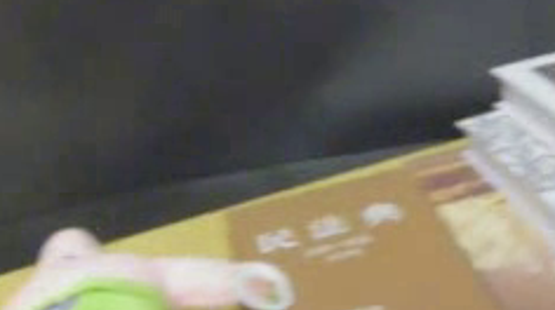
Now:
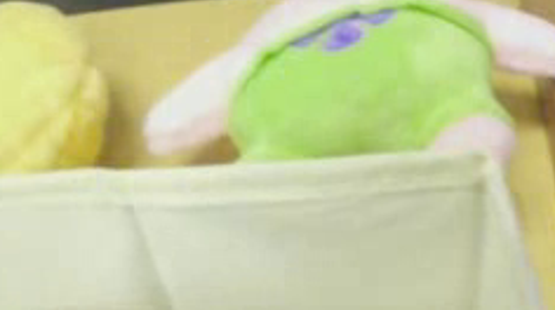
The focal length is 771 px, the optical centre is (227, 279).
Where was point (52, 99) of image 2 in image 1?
out of view
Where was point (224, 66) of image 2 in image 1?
out of view
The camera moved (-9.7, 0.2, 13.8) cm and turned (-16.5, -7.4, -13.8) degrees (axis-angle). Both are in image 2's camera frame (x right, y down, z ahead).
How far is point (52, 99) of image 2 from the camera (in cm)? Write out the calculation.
Match in image 1: out of view, so can't triangulate
Depth by eye ≈ 40.6 cm
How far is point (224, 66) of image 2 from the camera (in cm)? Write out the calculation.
Match in image 1: out of view, so can't triangulate
Depth by eye ≈ 38.3 cm
